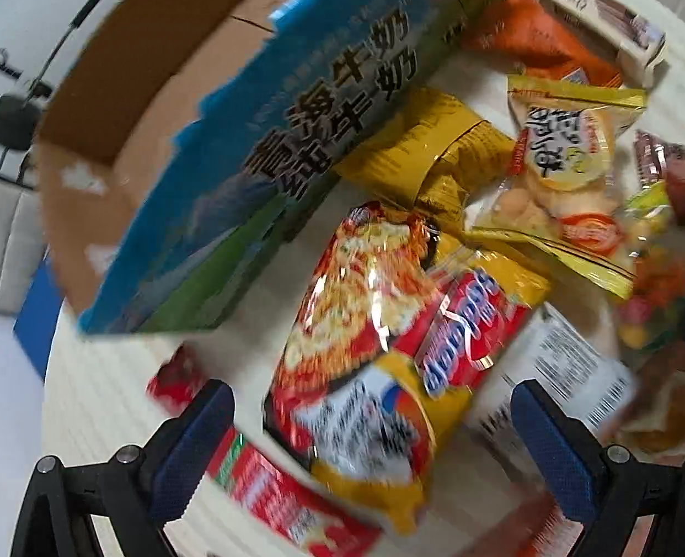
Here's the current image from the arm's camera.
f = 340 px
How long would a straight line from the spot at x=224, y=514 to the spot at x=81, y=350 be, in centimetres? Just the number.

33.4

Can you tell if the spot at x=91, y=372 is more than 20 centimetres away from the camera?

yes

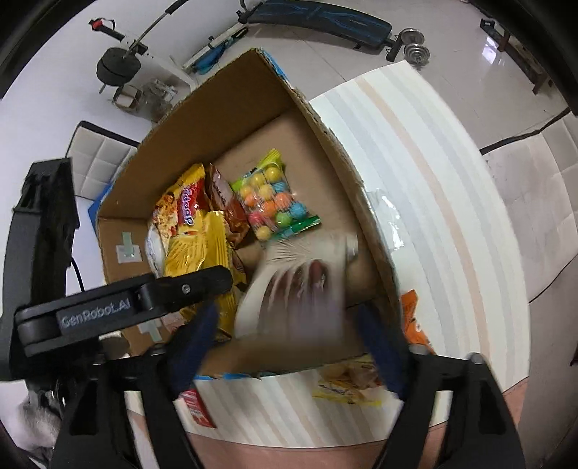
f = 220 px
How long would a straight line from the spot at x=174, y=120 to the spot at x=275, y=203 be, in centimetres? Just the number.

14.5

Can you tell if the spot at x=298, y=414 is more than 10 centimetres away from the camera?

yes

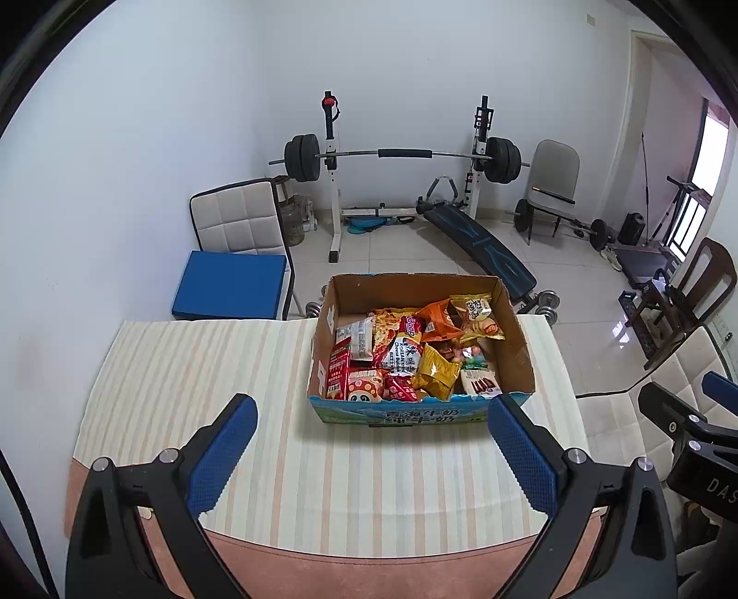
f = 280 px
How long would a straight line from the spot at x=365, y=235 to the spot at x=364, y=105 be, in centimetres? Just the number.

102.9

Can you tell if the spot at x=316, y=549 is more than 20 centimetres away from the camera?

yes

